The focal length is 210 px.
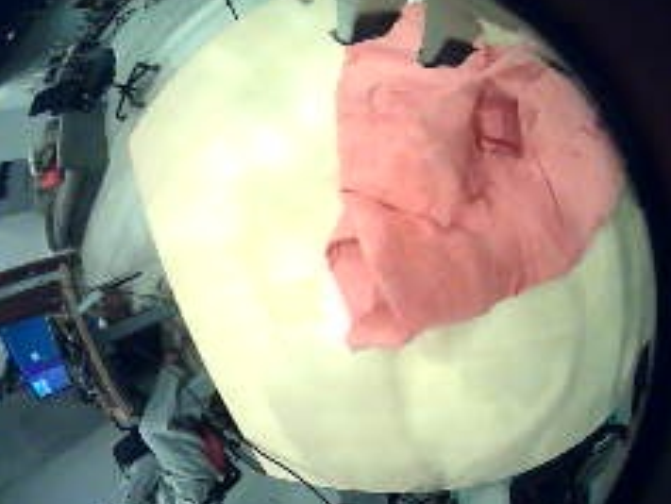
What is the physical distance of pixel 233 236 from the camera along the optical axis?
9.30 inches

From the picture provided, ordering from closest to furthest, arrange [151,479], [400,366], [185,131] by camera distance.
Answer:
[400,366] → [185,131] → [151,479]

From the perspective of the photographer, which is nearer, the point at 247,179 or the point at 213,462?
the point at 247,179

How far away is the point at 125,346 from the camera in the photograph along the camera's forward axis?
1016mm

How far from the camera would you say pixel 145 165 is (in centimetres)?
27.4

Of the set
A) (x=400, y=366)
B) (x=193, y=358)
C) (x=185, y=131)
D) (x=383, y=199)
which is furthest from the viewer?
(x=193, y=358)

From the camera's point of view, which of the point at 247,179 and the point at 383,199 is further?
the point at 247,179

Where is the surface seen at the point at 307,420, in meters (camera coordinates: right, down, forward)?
(-0.027, 0.230, 0.231)

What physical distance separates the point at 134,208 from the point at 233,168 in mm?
2008

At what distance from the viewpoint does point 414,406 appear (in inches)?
7.73

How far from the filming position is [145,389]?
0.939m

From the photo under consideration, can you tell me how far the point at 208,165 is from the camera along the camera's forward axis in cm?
23.8

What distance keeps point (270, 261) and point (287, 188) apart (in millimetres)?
80

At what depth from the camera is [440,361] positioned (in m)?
0.191

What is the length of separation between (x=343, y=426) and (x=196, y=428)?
1.053m

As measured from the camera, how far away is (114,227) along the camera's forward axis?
4.964 ft

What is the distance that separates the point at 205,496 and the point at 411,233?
1393 mm

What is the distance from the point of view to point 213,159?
23.6 cm

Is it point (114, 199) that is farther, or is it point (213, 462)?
point (114, 199)

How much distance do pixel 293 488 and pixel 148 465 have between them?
116.3 cm

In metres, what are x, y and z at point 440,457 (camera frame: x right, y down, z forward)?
(0.162, 0.247, 0.188)

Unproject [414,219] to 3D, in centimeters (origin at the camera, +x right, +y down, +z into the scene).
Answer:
(5.8, -2.5, 15.9)

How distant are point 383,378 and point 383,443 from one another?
0.108 m
